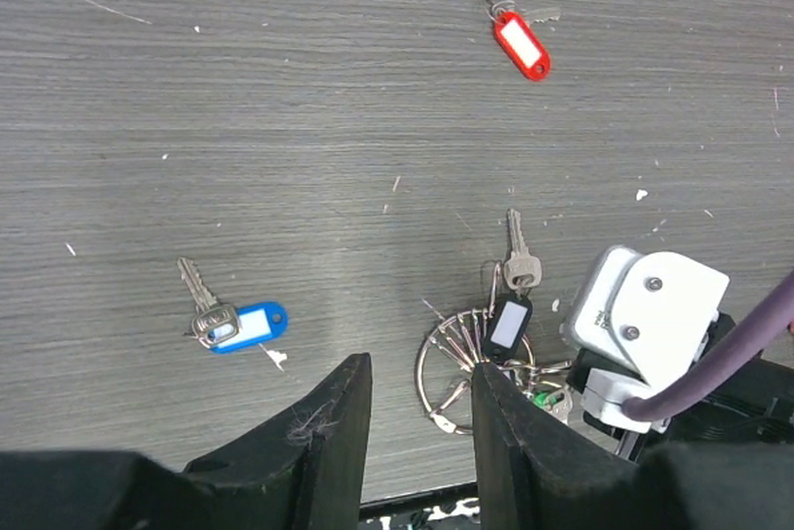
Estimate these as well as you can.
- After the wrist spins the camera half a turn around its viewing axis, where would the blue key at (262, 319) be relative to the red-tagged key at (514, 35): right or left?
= right
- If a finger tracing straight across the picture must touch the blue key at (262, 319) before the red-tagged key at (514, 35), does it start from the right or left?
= left
